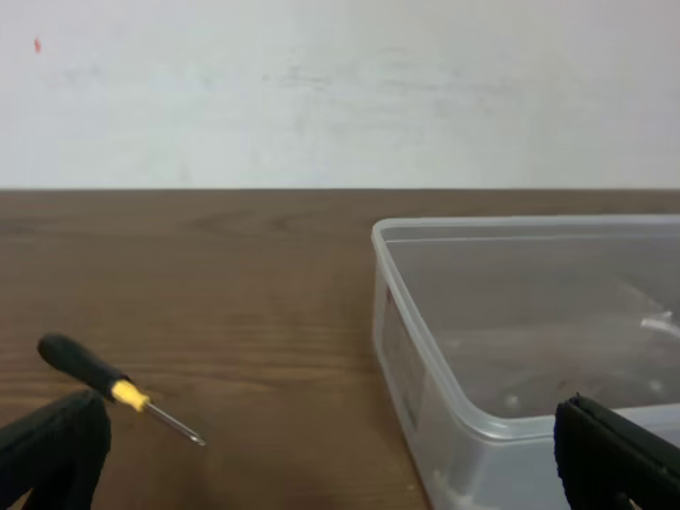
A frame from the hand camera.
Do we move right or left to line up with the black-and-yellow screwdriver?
Left, as far as I can tell.

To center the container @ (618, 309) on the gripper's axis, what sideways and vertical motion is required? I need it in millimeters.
The gripper should go 262mm to the right and 157mm down.

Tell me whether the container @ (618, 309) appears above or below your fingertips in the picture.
The container @ (618, 309) appears above the fingertips in the picture.

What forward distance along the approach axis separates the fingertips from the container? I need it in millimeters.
Estimated 285mm.

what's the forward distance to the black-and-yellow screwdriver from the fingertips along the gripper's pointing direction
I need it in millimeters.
Around 178mm forward.

